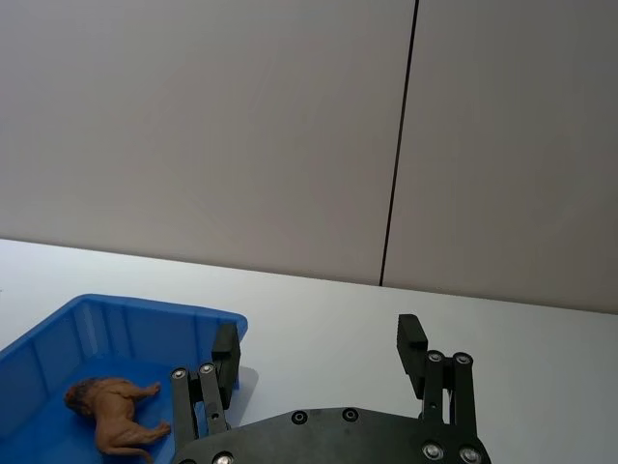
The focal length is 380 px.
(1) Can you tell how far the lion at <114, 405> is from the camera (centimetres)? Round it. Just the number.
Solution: 31
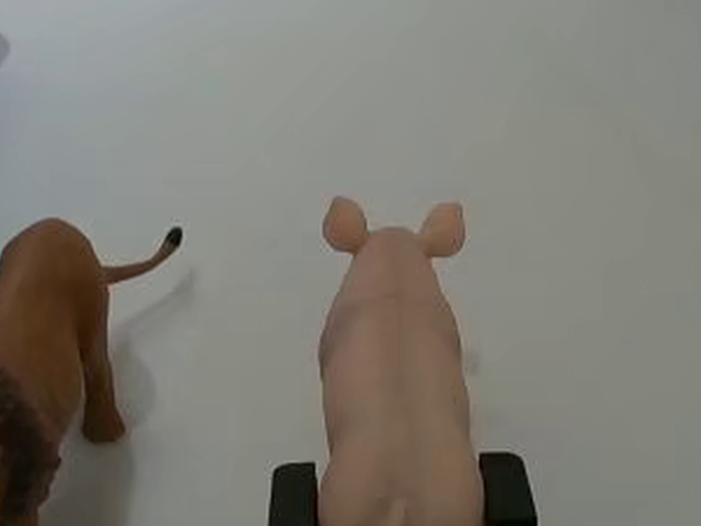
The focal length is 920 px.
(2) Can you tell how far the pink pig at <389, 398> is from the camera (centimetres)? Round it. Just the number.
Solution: 17
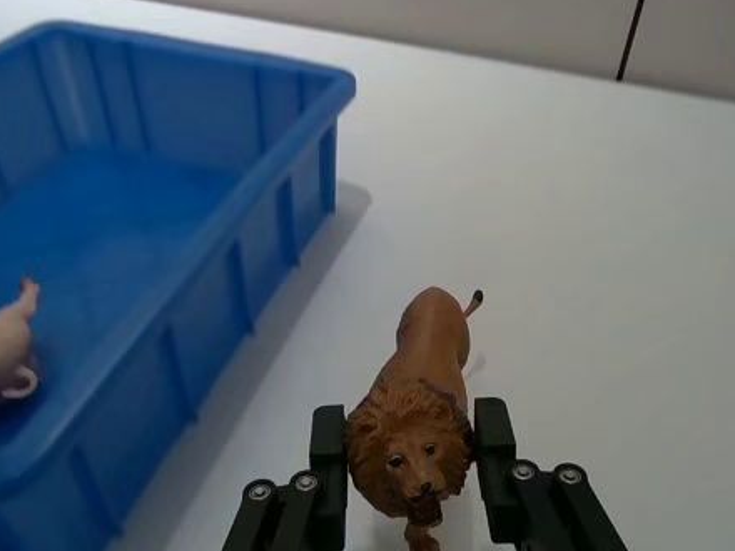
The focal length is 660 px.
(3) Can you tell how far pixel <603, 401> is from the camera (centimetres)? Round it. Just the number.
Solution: 27
